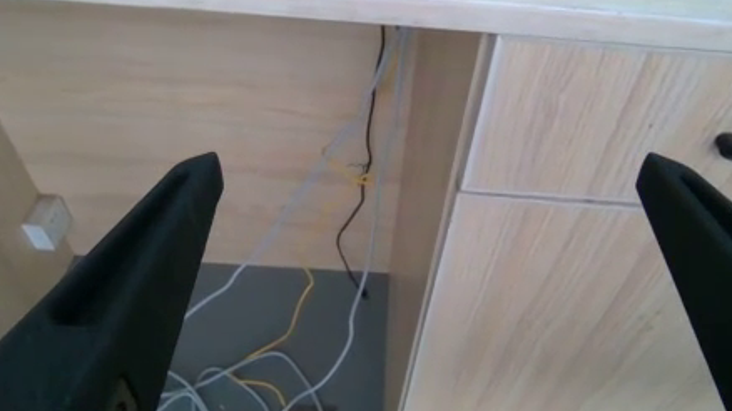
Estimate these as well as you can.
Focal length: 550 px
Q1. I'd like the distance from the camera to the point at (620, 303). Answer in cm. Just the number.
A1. 52.6

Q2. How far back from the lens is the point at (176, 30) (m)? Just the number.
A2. 0.906

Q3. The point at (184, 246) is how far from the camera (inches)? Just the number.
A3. 4.4

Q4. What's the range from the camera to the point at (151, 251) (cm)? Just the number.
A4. 9.8

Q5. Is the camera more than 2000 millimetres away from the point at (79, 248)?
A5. Nope.

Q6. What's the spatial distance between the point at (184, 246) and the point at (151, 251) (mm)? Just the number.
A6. 13

